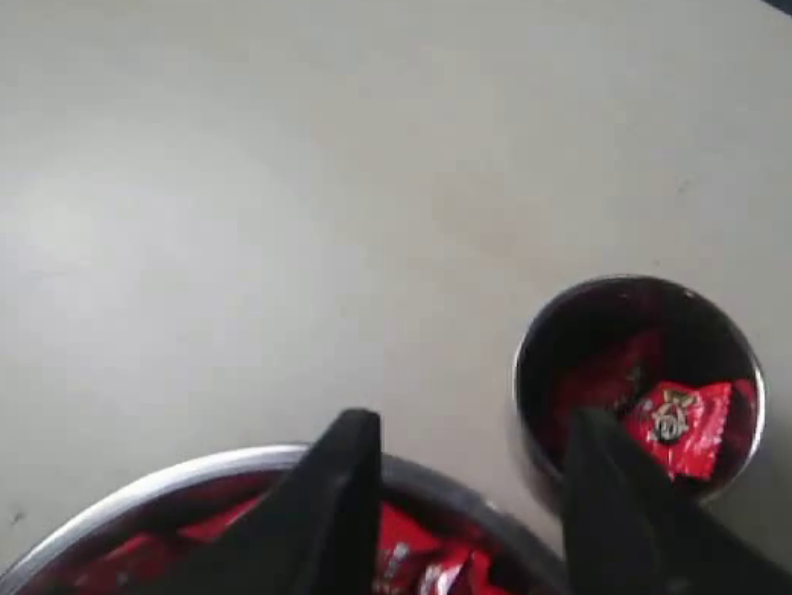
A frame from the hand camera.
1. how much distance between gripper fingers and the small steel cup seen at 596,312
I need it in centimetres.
10.9 cm.
